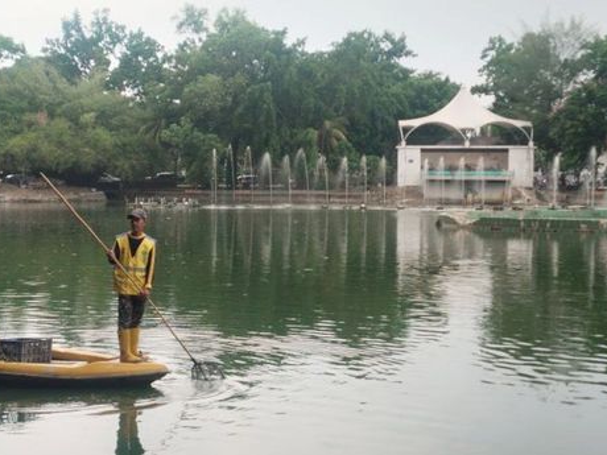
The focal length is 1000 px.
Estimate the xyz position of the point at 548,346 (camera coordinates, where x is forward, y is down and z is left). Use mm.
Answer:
(15849, 1863, -3837)

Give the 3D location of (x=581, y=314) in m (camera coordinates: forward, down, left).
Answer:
(19.29, 1.66, -5.29)

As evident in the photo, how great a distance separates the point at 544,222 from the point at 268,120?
34732 millimetres

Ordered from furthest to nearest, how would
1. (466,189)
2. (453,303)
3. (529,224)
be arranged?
(466,189)
(529,224)
(453,303)

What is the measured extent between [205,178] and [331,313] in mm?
57409

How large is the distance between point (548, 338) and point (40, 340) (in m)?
8.46

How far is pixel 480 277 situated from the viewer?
25.3 metres

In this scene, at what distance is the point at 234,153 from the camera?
77324 mm

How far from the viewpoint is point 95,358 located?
12.3 m

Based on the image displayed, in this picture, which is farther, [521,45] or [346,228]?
[521,45]

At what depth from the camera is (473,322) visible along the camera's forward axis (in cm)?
1810

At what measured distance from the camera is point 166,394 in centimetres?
1214

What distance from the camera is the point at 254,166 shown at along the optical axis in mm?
77052

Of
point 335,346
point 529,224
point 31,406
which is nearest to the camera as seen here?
point 31,406

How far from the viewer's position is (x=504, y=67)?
77.9 meters

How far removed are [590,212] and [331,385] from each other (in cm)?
3817

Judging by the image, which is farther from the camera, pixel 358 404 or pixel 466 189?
pixel 466 189

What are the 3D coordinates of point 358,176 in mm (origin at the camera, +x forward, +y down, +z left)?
(77763, -3980, -4231)

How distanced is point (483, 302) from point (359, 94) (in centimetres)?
5875

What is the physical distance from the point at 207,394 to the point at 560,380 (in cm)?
474

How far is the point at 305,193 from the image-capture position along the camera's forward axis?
73.5 m

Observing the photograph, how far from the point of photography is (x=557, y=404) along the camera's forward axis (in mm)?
12210

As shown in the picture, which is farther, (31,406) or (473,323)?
(473,323)
